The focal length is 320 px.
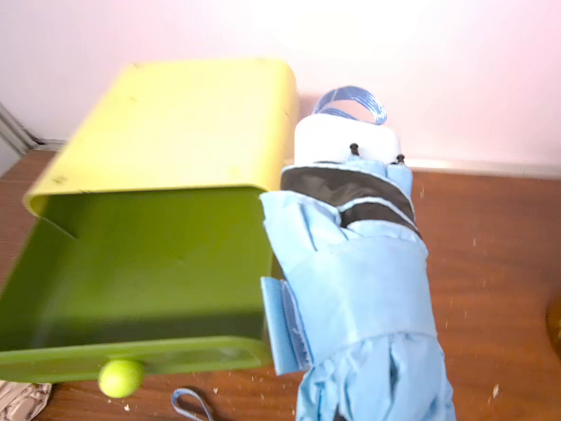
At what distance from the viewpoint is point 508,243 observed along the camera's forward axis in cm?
43.3

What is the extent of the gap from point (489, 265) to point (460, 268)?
0.145ft

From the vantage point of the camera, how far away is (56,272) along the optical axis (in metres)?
0.321

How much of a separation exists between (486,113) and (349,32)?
0.833 ft

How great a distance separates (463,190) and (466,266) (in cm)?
16.1

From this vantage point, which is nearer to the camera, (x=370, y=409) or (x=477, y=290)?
(x=370, y=409)

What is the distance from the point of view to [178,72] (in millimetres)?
423

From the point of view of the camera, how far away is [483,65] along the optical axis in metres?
0.440

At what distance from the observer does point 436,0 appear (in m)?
0.413

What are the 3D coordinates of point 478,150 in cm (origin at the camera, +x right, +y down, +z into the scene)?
(36.3, -10.3, 52.8)

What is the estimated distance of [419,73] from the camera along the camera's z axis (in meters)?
0.478

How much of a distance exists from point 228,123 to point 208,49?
0.286m

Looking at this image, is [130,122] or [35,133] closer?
[130,122]

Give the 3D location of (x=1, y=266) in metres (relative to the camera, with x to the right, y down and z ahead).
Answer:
(-0.422, 0.087, 0.598)

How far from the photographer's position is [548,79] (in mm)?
418

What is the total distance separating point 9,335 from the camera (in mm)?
286

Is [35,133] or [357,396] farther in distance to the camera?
[35,133]

